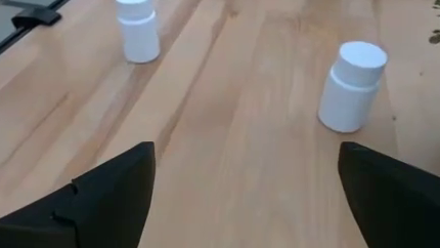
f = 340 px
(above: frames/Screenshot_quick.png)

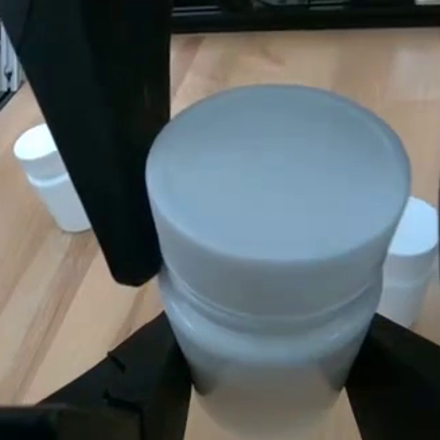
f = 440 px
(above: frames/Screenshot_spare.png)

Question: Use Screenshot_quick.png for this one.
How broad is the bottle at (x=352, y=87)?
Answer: Somewhere near 0.038 m.

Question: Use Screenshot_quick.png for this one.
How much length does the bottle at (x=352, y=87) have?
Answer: 0.078 m end to end.

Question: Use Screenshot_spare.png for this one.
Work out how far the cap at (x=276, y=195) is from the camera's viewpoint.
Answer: 0.056 m, roughly.

